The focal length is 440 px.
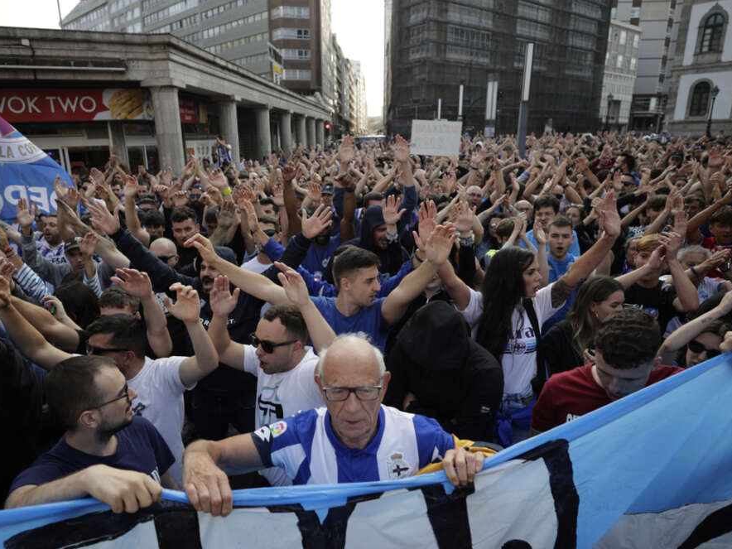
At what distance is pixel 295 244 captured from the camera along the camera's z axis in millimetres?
3860

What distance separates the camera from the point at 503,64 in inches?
2295

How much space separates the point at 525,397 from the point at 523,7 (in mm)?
69108

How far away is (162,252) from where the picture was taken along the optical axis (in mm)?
4454

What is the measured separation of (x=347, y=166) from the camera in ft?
22.7

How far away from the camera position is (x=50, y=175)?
641 centimetres

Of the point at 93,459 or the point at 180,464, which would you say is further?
the point at 180,464

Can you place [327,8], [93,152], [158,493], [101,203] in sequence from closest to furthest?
[158,493], [101,203], [93,152], [327,8]

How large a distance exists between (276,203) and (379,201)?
1.93 m

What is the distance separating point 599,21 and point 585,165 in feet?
242

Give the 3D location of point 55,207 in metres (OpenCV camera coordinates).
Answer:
(-4.52, -0.98, 6.54)

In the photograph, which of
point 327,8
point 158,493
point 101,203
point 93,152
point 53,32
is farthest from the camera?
point 327,8

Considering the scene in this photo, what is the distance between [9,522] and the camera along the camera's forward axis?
1.40 metres

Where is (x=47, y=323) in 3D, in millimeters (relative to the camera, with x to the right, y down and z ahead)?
(-2075, 319, 2921)

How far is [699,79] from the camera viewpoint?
39.0m

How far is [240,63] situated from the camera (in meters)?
59.4

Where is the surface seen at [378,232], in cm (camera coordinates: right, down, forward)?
(13, -43, 457)

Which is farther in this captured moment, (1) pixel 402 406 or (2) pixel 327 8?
(2) pixel 327 8

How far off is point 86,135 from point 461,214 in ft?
59.5

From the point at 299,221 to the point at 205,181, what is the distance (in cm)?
295

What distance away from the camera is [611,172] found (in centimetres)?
856

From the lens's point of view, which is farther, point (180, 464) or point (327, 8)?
point (327, 8)

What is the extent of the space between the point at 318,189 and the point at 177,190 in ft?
10.1
